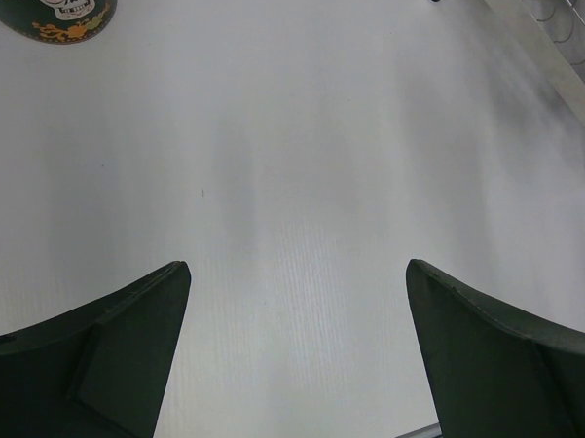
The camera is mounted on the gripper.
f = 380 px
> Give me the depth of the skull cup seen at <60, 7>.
~26.9cm
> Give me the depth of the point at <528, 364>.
~6.9cm
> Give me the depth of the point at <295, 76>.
~38.9cm
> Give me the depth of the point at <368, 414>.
~39.1cm
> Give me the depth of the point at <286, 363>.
~36.3cm
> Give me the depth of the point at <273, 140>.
~37.5cm
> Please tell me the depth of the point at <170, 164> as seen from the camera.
~33.8cm
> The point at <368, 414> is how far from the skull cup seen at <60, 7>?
~44.6cm
